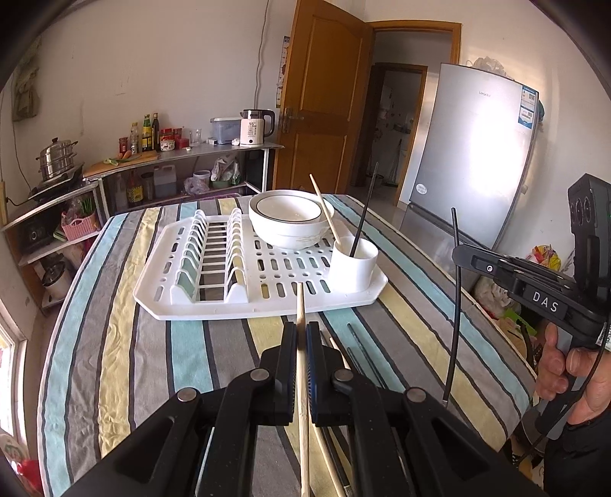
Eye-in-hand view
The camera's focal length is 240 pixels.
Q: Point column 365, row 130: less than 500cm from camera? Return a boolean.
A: True
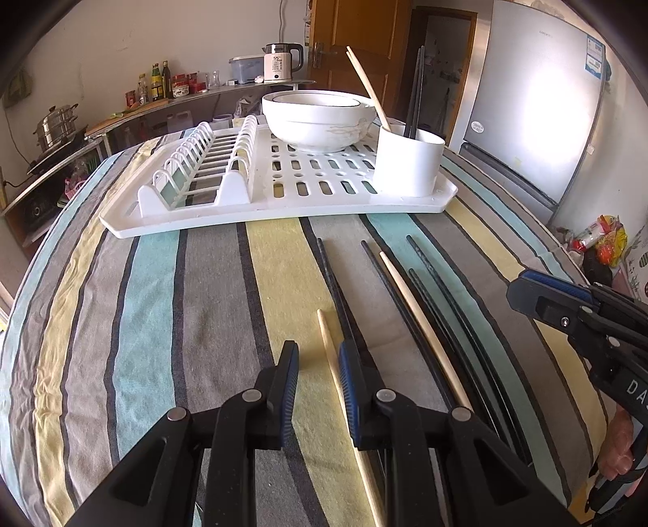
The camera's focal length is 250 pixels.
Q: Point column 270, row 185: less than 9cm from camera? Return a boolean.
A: False
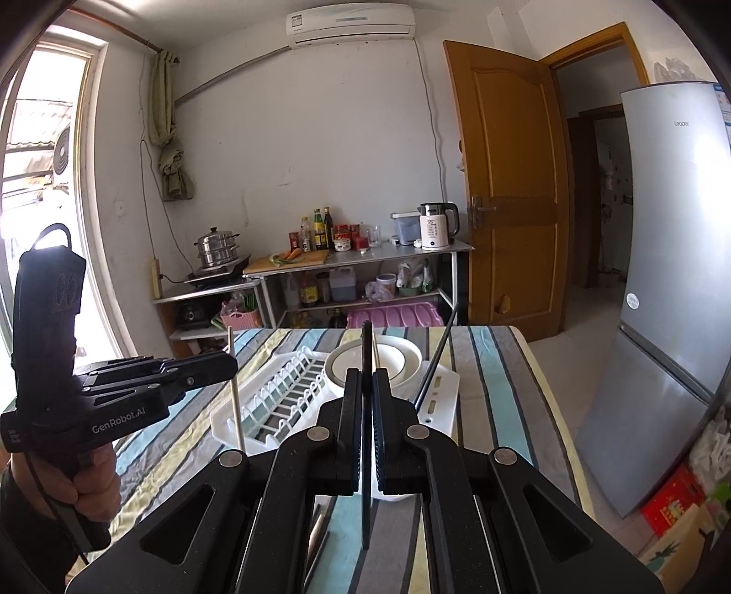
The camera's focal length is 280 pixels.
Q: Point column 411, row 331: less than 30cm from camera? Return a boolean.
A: False
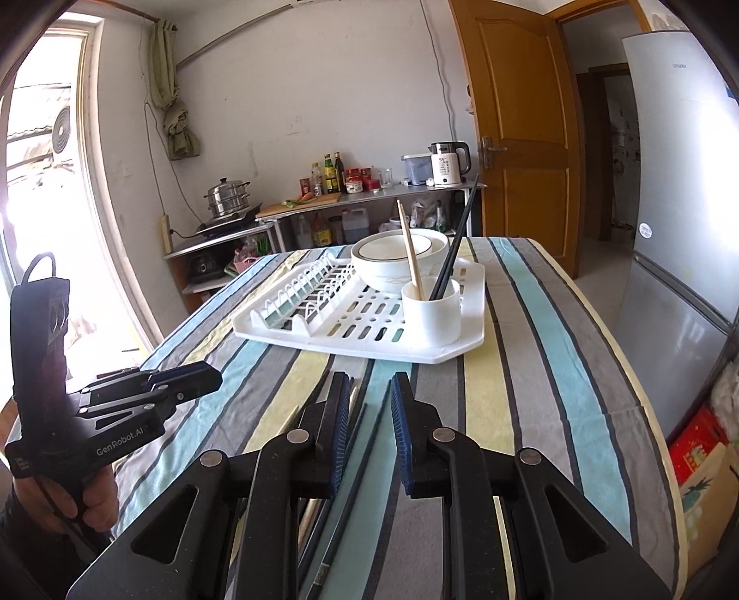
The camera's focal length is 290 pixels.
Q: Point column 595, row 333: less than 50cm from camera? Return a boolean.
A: True
